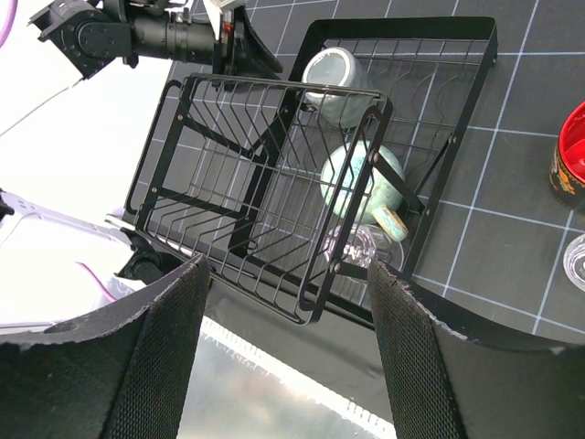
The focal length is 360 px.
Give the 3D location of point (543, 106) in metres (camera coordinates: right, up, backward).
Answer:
(0.316, 0.142, -0.448)

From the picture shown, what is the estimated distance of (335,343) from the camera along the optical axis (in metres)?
0.53

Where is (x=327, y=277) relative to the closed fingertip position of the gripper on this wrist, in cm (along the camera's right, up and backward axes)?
(3.0, -3.0, -14.5)

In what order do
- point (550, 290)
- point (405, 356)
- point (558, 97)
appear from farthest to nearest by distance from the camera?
point (558, 97), point (550, 290), point (405, 356)

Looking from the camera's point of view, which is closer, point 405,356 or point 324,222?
point 405,356

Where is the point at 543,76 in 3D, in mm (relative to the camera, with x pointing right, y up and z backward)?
(320, 183, -454)

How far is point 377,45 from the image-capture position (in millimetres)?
587

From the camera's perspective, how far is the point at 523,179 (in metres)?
0.45

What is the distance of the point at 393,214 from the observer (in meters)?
0.44

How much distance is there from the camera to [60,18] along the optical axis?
1.192 ft

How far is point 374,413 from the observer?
48.3 cm

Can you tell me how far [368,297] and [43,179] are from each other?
728 millimetres

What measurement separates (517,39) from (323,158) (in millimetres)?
315

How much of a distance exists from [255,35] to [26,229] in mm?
394

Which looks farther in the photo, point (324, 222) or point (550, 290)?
point (550, 290)

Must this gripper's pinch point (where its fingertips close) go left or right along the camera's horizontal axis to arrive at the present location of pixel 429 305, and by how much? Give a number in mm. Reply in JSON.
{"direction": "right", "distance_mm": 38}

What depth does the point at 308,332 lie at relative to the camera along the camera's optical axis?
0.56m

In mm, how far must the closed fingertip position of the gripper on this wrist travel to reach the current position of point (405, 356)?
65

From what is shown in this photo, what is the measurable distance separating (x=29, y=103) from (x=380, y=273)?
0.43 metres

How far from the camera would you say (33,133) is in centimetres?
73.5

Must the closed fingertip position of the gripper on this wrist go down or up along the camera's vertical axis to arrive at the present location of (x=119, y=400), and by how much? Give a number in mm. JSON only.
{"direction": "down", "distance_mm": 19}

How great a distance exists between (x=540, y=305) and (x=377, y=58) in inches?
16.82

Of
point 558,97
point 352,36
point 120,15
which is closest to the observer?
point 120,15

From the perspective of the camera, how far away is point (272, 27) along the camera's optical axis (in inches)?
28.41

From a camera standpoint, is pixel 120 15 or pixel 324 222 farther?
pixel 120 15

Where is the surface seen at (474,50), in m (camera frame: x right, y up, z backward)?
(0.257, 0.239, -0.503)

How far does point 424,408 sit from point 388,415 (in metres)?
0.46
